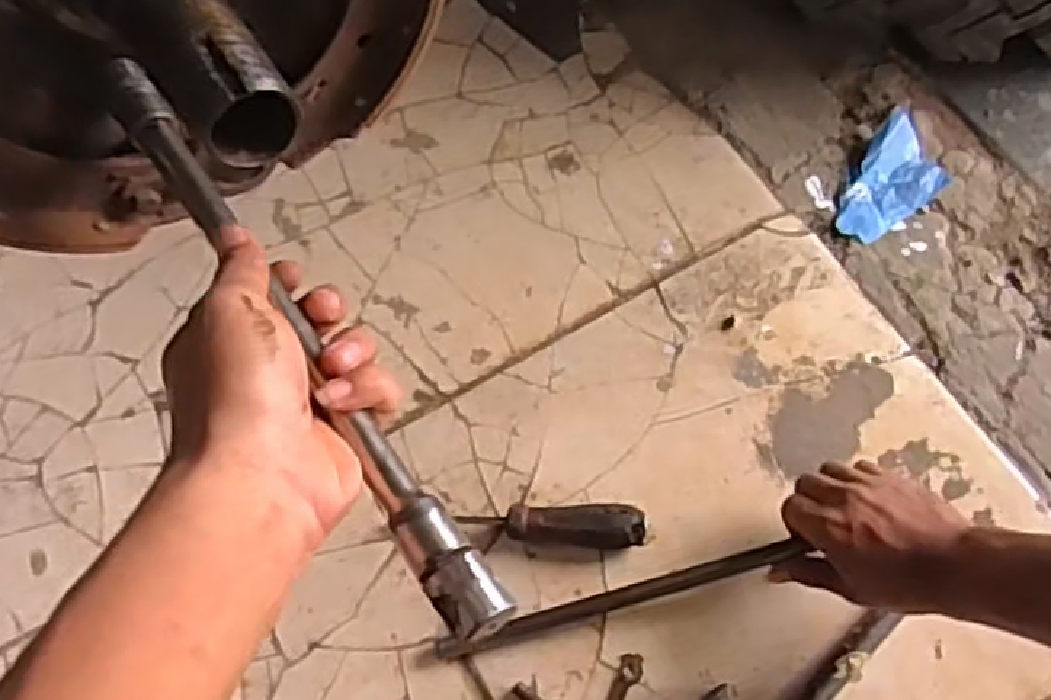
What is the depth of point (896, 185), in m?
0.810
